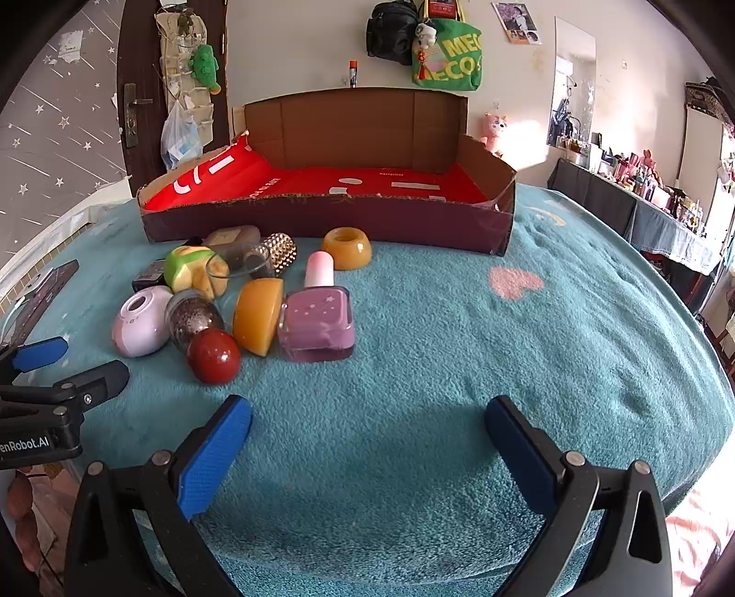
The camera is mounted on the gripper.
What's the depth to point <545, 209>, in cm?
Around 33.7 cm

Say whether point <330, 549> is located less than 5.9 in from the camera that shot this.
Yep

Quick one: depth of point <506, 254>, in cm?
Around 21.4 cm

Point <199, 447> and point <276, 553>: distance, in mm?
Around 44 mm

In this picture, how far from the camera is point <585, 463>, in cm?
Around 5.5 cm

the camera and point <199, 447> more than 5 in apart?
Nope

